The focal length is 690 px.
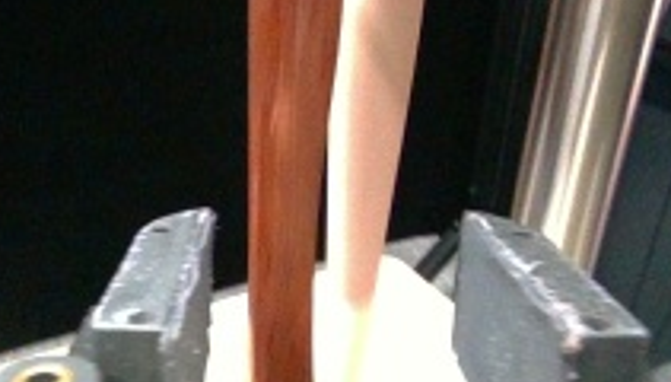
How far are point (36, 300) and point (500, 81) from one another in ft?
3.27

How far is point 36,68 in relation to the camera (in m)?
0.99

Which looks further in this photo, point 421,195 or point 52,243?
point 421,195

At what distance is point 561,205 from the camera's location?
0.13 m

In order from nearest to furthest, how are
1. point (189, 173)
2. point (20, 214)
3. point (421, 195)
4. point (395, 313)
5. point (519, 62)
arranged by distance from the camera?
point (395, 313)
point (20, 214)
point (189, 173)
point (519, 62)
point (421, 195)

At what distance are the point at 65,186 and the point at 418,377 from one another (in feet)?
2.43

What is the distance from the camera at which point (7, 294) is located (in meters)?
1.11

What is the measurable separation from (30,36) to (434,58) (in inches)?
30.11

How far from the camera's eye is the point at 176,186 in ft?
3.92

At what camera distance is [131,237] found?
1.19m

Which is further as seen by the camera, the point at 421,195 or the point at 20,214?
the point at 421,195

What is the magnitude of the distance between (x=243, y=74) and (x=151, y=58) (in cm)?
16.8

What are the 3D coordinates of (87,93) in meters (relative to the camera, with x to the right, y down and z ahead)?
(-0.388, -0.152, 1.051)

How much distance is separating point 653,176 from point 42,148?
43.22 inches

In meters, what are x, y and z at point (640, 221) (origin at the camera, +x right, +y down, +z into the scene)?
(0.587, 0.060, 1.403)

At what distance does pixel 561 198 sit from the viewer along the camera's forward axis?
13.5 cm

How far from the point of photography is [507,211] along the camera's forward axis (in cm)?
153.6

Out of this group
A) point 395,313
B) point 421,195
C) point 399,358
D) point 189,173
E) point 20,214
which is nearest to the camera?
point 399,358

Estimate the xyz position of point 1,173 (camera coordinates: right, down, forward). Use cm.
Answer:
(-51.8, -2.8, 102.6)

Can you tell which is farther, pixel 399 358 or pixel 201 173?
pixel 201 173

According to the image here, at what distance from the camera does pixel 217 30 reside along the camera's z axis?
112.5cm

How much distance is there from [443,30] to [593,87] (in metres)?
1.30

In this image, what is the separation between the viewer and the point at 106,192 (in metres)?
1.13
